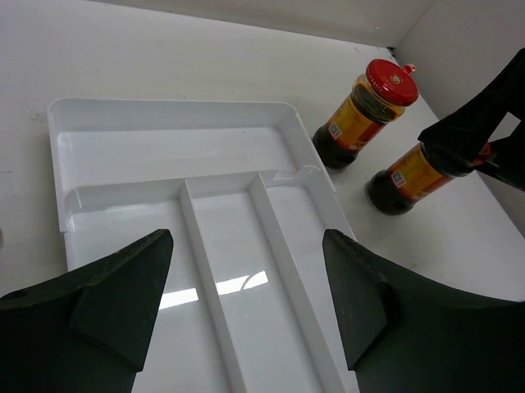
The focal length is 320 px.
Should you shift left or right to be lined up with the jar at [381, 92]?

Right

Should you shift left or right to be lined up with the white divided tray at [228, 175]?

Left

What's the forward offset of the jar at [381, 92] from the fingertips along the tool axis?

218 mm

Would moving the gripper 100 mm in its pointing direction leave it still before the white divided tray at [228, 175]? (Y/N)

Y

